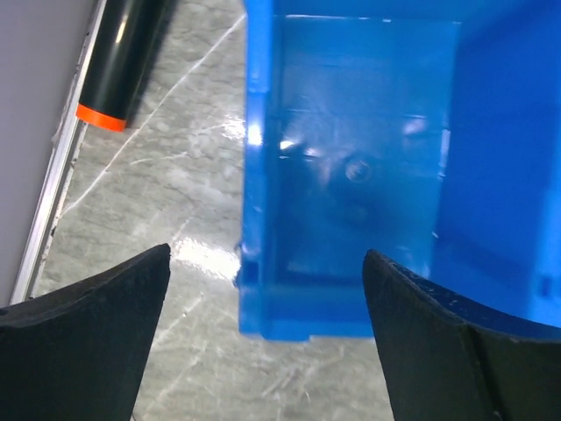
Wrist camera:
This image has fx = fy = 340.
Q: Which side, left or right, should the arm veer to deliberately nudge the blue bin seen at (404, 120)?
A: right
Q: Trimming one side off the image so that the black cylinder seen at (127, 34) is cut out, which side goes, the left or right?
A: left
